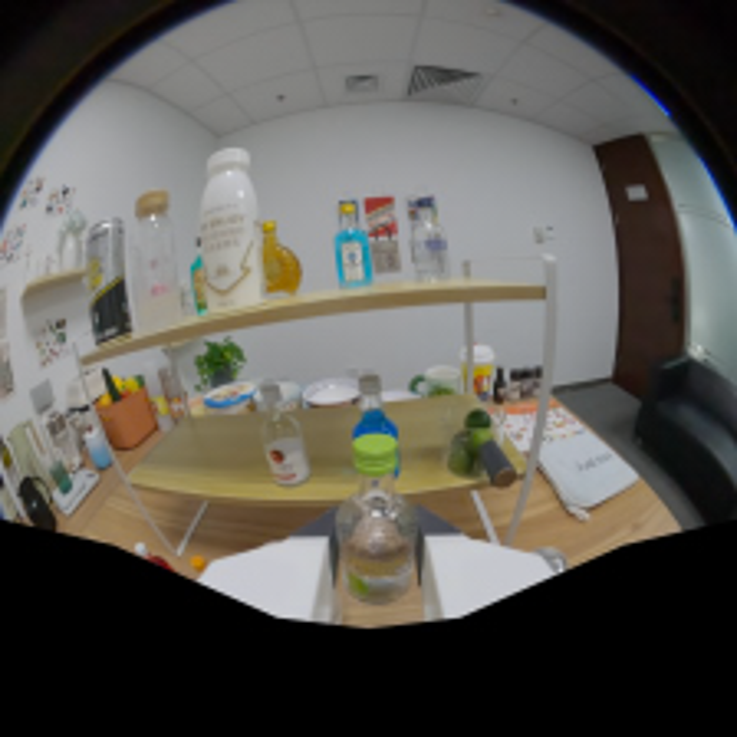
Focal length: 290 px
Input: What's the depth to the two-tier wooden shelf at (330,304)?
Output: The depth is 18 centimeters.
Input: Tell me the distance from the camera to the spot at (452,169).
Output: Its depth is about 165 centimeters.
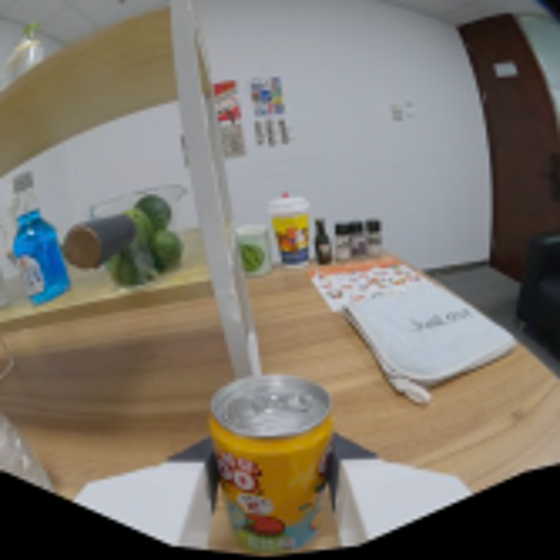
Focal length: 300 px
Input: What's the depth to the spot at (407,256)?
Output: The depth is 223 centimeters.
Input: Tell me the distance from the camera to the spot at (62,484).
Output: Its depth is about 16 centimeters.
